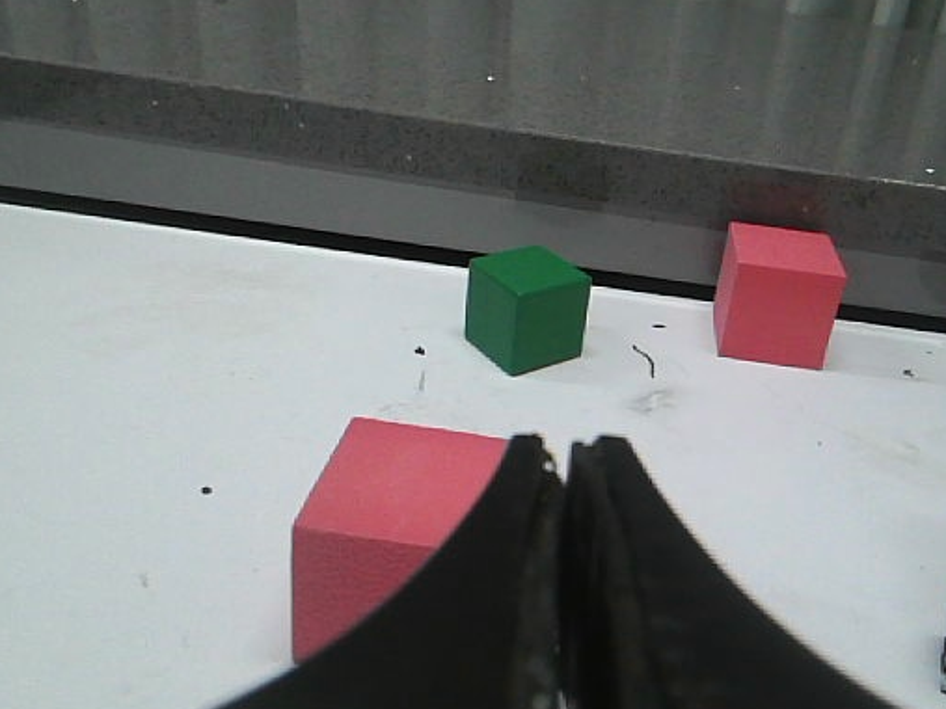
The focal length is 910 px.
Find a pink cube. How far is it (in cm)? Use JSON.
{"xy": [783, 280], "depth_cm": 49.4}
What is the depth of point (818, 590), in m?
0.363
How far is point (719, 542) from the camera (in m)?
0.382
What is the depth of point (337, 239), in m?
0.593
